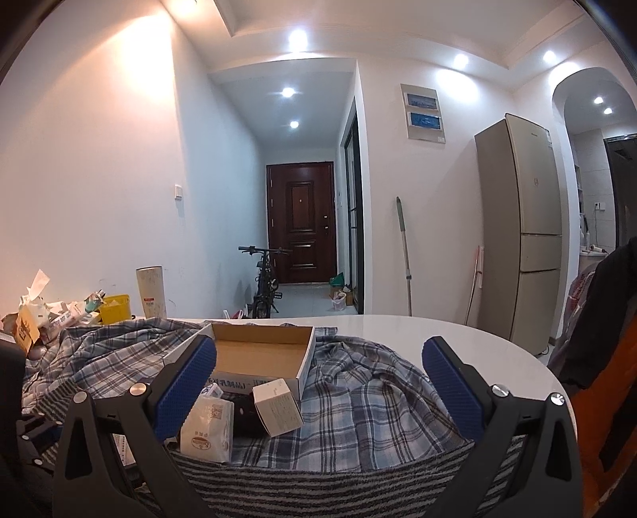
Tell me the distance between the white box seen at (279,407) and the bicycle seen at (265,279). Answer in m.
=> Around 2.493 meters, point to point.
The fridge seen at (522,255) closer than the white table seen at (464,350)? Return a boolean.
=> False
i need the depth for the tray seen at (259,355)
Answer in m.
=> It's roughly 0.442 meters from the lens.
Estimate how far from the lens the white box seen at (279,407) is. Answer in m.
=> That's 0.233 meters.
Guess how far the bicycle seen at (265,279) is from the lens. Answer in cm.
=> Somewhere near 266.9 centimeters.
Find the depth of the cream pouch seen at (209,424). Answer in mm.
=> Roughly 195 millimeters from the viewpoint.
